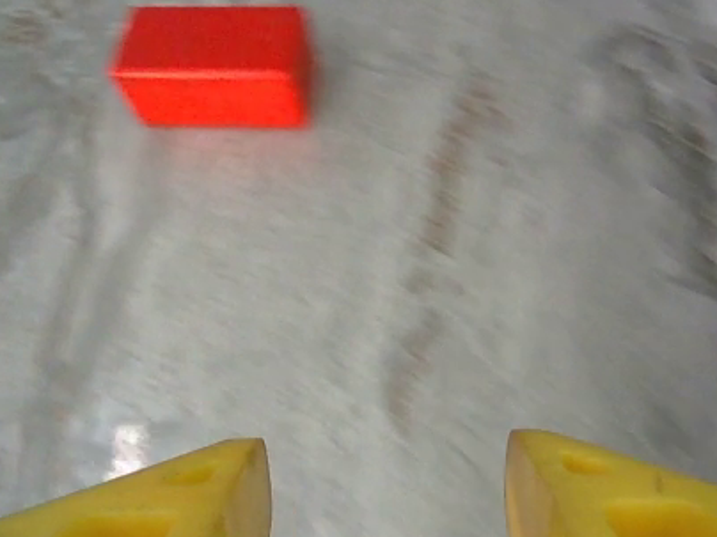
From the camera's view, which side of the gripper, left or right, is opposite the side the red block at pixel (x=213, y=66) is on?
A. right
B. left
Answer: A. right
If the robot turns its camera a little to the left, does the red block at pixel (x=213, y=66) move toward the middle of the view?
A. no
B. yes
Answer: B. yes
